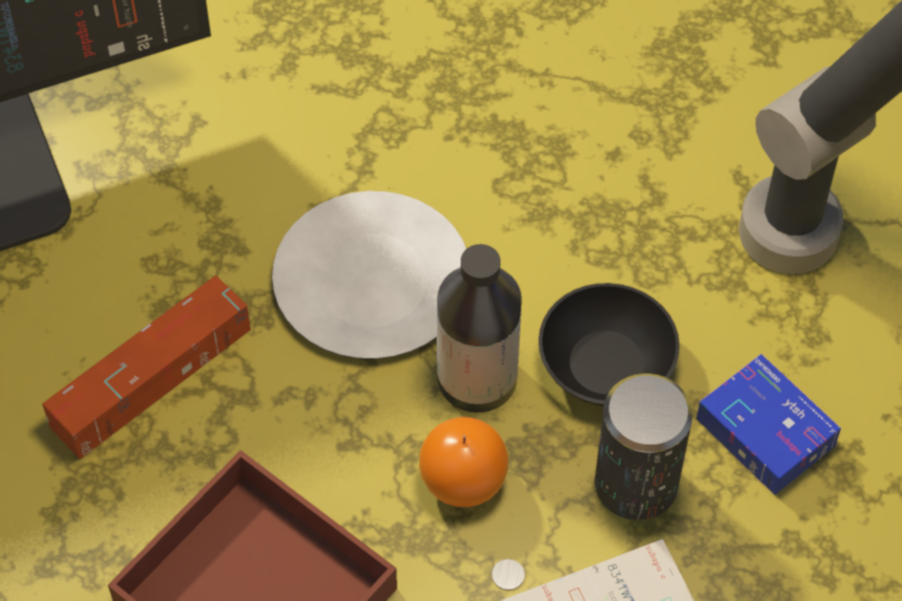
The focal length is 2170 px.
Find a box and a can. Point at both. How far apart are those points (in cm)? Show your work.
Box: at (147, 366), depth: about 171.3 cm
Can: at (642, 446), depth: about 158.6 cm
Difference across the image: about 38.4 cm
Depth difference = 171.3 - 158.6 = 12.7 cm
Total distance = sqrt(difference across the image^2 + depth difference^2) = sqrt(38.4^2 + 12.7^2) = 40.4 cm
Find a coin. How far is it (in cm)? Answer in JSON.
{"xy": [507, 575], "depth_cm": 166.1}
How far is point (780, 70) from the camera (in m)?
1.92
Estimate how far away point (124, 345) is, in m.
1.72
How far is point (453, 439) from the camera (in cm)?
165.3
